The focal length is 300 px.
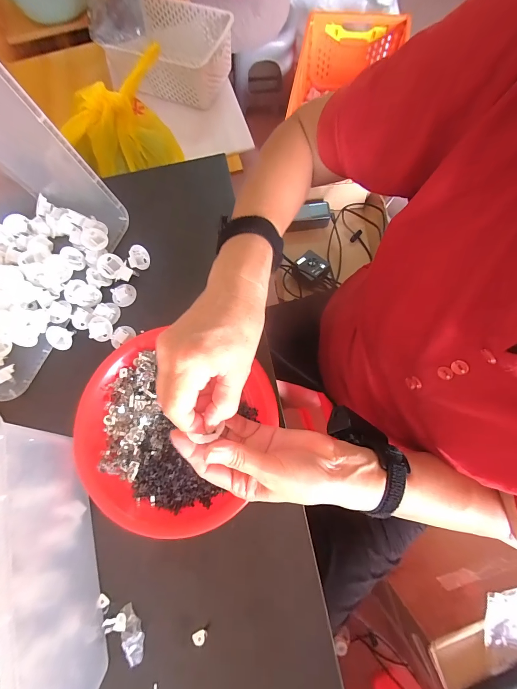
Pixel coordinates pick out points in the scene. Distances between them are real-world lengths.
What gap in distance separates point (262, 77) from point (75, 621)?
2.056 metres

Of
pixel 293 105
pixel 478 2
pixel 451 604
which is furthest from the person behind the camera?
pixel 293 105

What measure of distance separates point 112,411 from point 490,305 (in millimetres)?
392

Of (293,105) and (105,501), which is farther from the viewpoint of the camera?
(293,105)

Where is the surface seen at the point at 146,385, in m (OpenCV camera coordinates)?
(-0.134, 0.049, 0.354)

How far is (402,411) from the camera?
1.069 feet

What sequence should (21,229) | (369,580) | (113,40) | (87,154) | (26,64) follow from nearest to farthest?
1. (369,580)
2. (21,229)
3. (87,154)
4. (113,40)
5. (26,64)

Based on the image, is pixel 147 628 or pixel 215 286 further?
pixel 147 628

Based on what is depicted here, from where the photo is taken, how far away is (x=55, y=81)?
103.4 centimetres

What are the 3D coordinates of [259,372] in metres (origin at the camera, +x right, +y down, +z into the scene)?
(0.001, 0.033, 0.358)

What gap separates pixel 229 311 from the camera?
21.7 cm

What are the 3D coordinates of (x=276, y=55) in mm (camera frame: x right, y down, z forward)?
(78, -1271, 1303)

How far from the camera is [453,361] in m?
0.253

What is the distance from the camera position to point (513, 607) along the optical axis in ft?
1.651

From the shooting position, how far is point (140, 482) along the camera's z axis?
1.110 ft

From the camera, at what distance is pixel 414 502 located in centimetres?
27.7

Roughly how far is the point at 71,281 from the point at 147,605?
1.300 ft

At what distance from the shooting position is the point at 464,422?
258mm

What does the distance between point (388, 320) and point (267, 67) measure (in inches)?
70.72

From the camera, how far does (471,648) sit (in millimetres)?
499

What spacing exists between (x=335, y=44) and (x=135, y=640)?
1932 millimetres

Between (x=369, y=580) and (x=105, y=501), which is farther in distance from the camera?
(x=369, y=580)

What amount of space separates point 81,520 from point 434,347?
16.11 inches
